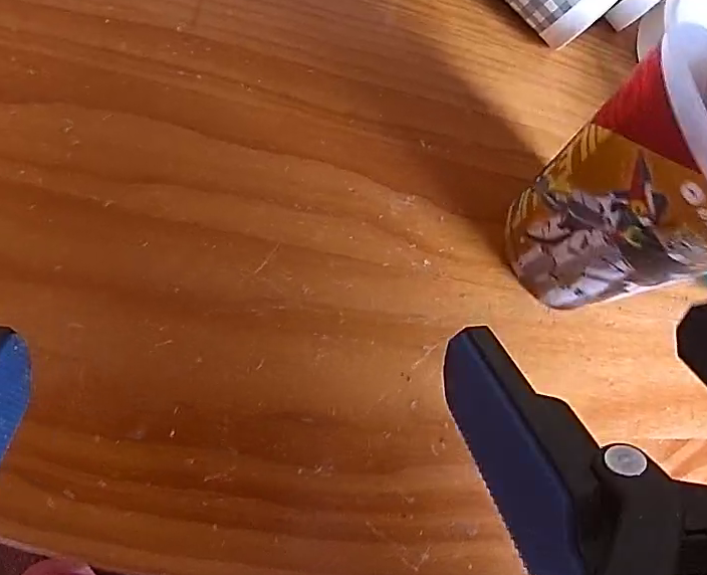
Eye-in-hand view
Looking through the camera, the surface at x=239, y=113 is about 21 cm away.
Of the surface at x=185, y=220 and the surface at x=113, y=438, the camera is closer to the surface at x=113, y=438.
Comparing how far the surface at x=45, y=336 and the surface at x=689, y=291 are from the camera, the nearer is the surface at x=45, y=336.
